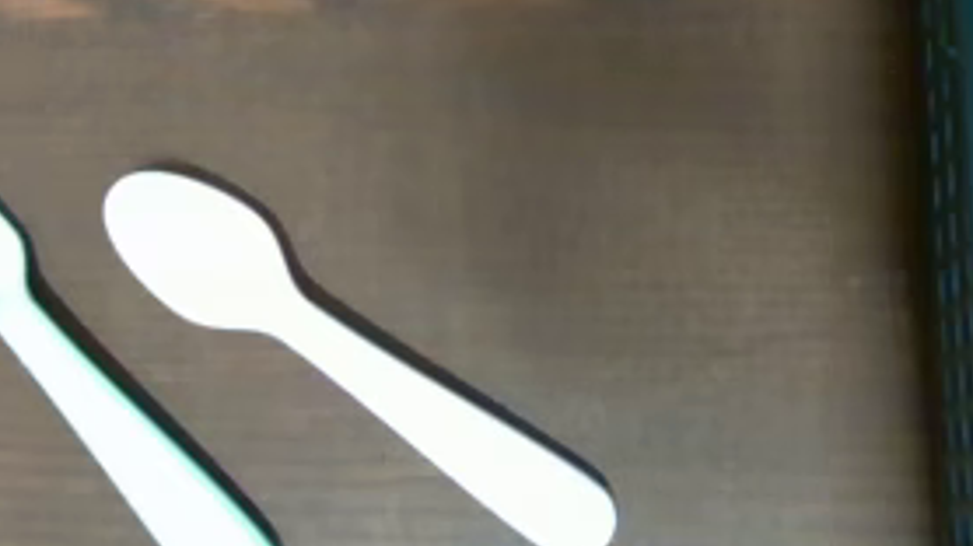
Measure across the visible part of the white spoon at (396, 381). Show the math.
True size ≈ 16.5 cm
Edge pixels: (110, 190), (614, 526)
Apparent size = √((614 − 110)² + (526 − 190)²) = 606 px
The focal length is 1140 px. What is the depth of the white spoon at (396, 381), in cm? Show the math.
Distance from the camera = focal length × true size / apparent size = 1140 × 16.5 / 606 = 31.0 cm
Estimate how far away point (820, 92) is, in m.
0.318
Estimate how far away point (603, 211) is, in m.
0.314
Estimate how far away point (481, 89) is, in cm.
31.7
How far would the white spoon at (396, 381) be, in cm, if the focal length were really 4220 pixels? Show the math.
Distance from the camera = focal length × true size / apparent size = 4220 × 16.5 / 606 = 114.9 cm
